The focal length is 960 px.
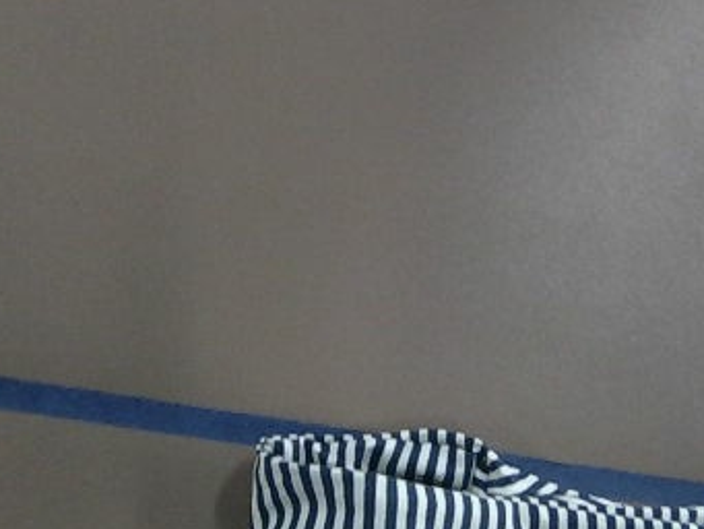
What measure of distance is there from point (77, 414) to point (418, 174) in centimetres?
14.2

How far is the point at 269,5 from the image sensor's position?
0.364 m

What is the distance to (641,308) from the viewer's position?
13.32 inches

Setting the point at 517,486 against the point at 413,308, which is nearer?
the point at 517,486

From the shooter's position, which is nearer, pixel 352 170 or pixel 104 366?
pixel 104 366

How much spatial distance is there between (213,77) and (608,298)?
16.2cm

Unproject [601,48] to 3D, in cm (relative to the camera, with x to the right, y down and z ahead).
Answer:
(9.7, -8.4, 37.4)

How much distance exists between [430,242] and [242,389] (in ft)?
0.273

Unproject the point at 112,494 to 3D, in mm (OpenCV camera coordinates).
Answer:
(-74, 71, 297)

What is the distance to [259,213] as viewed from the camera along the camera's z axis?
1.098ft

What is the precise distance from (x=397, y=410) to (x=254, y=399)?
1.85 inches

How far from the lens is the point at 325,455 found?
0.986 feet

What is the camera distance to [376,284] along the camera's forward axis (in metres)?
0.330

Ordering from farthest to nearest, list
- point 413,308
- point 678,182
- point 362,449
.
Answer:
point 678,182 → point 413,308 → point 362,449

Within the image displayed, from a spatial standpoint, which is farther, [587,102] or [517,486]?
[587,102]

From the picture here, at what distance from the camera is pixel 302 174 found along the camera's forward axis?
341mm

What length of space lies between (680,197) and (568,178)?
0.142ft

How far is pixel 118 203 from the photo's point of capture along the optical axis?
33.0 centimetres

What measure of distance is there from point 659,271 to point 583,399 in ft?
0.190

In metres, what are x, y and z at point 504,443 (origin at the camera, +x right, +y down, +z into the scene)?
(0.051, 0.060, 0.316)

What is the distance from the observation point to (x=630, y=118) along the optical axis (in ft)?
1.197

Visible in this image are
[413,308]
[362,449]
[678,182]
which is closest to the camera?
[362,449]

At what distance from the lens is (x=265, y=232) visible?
13.09 inches
